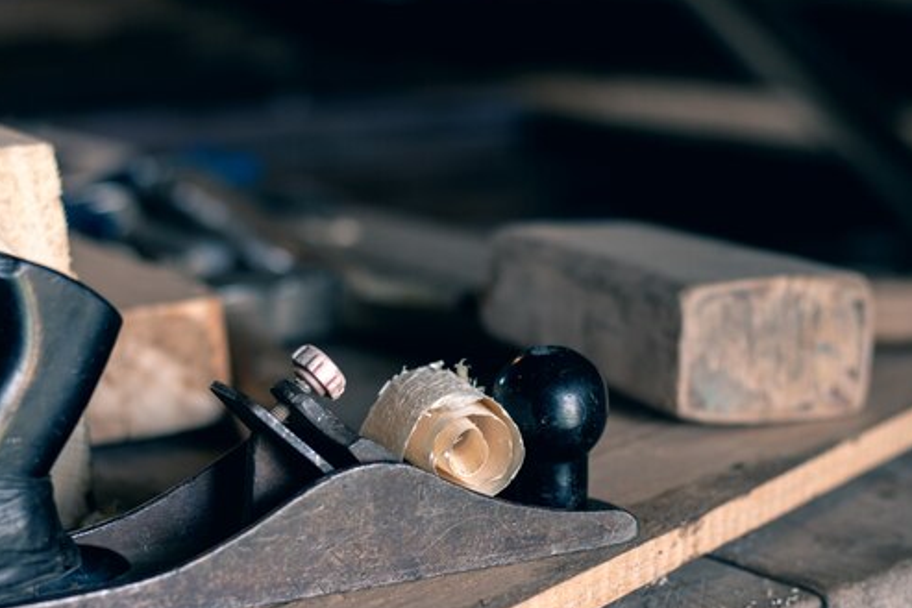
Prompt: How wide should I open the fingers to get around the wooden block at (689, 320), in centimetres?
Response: 6.8 cm

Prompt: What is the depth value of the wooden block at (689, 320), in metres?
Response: 0.915 m

